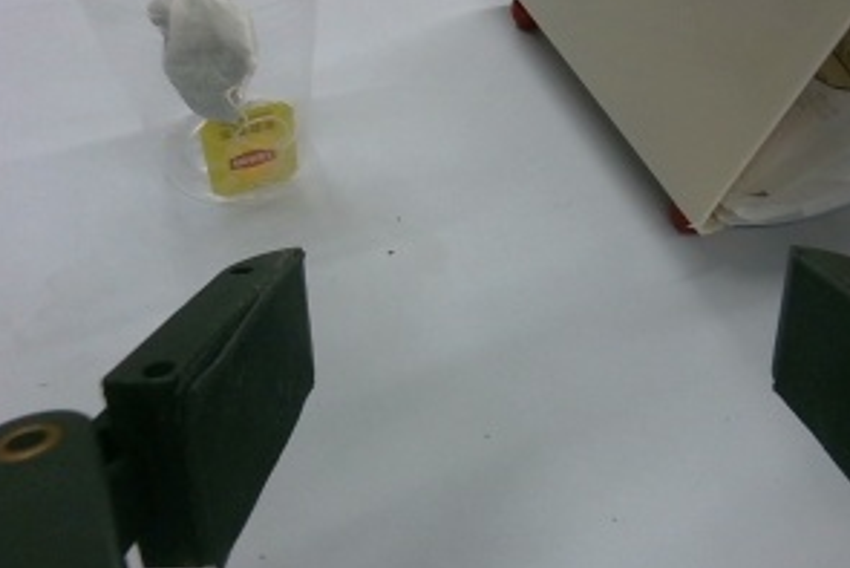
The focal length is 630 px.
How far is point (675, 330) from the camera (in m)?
0.20
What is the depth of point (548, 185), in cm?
23.1
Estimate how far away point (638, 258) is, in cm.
21.8
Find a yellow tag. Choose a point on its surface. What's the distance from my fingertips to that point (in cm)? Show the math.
Where the fingertips would meet: at (549, 278), depth ≈ 11.4 cm
Yellow tag: at (246, 145), depth ≈ 19.0 cm
Forward = object depth - fingertip depth = 19.0 - 11.4 = 7.6 cm
Right of the fingertips ≈ -8.5 cm
Down from the fingertips ≈ -3.5 cm
Distance = sqrt(forward^2 + right^2 + down^2) = sqrt(7.6^2 + (-8.5)^2 + (-3.5)^2) = 11.9 cm
